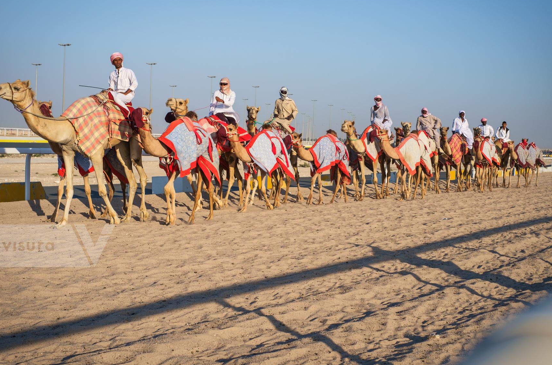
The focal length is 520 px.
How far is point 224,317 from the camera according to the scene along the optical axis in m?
4.63

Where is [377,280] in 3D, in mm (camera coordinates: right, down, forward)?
(1138, 1103, 5867)

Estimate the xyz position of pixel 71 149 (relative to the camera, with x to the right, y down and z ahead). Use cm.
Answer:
(-352, -57, 904)

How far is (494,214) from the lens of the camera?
11.7m

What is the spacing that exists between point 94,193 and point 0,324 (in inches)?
440

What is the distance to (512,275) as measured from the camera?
6.15 metres

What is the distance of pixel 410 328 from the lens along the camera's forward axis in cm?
432

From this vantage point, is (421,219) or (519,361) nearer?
(519,361)

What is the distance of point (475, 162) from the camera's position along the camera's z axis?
64.5 ft

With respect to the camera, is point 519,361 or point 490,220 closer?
point 519,361

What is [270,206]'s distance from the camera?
39.9 feet

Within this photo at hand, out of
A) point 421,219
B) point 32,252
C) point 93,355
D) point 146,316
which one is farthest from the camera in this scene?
point 421,219

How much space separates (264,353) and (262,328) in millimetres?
575

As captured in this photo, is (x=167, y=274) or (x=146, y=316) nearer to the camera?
(x=146, y=316)

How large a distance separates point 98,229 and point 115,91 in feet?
8.79

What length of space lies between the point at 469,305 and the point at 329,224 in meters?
4.93

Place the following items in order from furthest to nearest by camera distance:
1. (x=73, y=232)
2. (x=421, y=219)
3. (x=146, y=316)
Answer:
(x=421, y=219), (x=73, y=232), (x=146, y=316)

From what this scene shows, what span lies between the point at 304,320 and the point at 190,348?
1092mm

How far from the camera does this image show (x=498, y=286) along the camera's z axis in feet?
18.6

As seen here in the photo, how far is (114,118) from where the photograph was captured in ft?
30.7

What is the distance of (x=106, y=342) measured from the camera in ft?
13.2

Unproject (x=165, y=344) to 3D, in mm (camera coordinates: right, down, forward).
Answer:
(-833, 1220, 3953)

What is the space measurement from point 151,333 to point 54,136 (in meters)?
5.35
